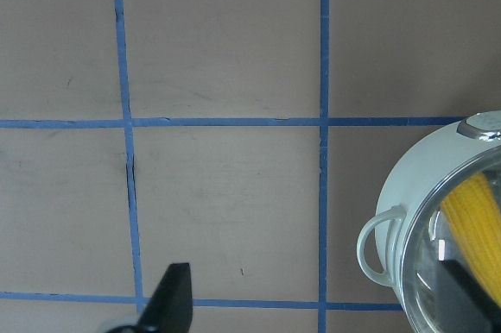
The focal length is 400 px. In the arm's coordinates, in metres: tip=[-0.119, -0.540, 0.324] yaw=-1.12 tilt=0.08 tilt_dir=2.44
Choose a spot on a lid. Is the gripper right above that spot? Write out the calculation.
Lid: pixel (485, 220)
Going straight down, the gripper lands at: (309, 138)
Error right in the picture ~ 0.168 m
Error up in the picture ~ -0.062 m
Picture right, in the arm's axes = (cos(yaw), sin(yaw)) = (cos(-1.12), sin(-1.12)) = (0.436, -0.900)
Picture up, in the arm's axes = (-sin(yaw), cos(yaw)) = (0.900, 0.436)
Move = error right * picture right + error up * picture up = 0.168 * (0.436, -0.900) + (-0.062) * (0.900, 0.436) = (0.017, -0.178) m
Goal = tip + move = (-0.119, -0.540) + (0.017, -0.178) = (-0.102, -0.718) m
Length of the move = sqrt(0.017**2 + (-0.178)**2) = 0.179 m
Lined up (within 0.02 m)? 0.179 >= 0.02, so no
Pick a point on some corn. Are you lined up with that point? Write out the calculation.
Corn: pixel (471, 208)
Going straight down, the gripper lands at: (309, 138)
Error right in the picture ~ 0.155 m
Error up in the picture ~ -0.050 m
Picture right, in the arm's axes = (cos(yaw), sin(yaw)) = (cos(-1.12), sin(-1.12)) = (0.436, -0.900)
Picture up, in the arm's axes = (-sin(yaw), cos(yaw)) = (0.900, 0.436)
Move = error right * picture right + error up * picture up = 0.155 * (0.436, -0.900) + (-0.050) * (0.900, 0.436) = (0.023, -0.161) m
Goal = tip + move = (-0.119, -0.540) + (0.023, -0.161) = (-0.096, -0.701) m
Length of the move = sqrt(0.023**2 + (-0.161)**2) = 0.163 m
Lined up (within 0.02 m)? 0.163 >= 0.02, so no
